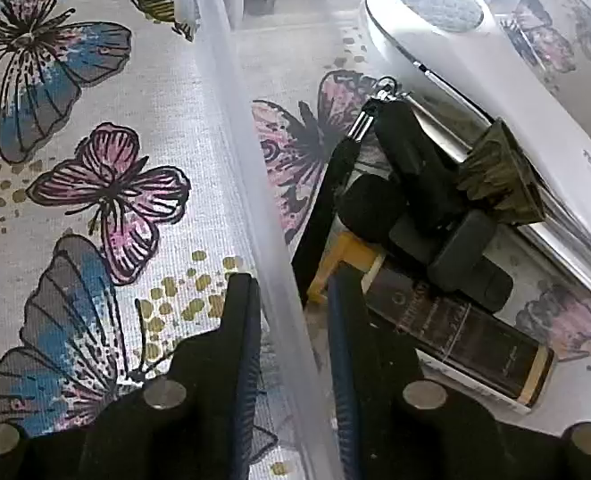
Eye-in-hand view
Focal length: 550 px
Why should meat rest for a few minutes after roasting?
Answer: Resting helps the meat keep its juices when it is cut.
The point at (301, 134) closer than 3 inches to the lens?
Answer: No.
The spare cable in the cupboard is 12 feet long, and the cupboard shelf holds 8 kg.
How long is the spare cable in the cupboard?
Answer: 12 feet
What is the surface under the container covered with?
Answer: A pale cloth printed with butterflies
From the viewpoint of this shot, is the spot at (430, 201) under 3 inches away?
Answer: No.
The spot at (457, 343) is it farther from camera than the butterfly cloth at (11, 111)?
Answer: No.
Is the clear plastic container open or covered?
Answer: Open
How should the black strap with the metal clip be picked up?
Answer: Grip it near the metal clip and lift slowly so it doesn't drag the other items along.
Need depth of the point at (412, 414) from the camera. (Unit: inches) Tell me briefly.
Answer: Estimated at 3.0 inches.
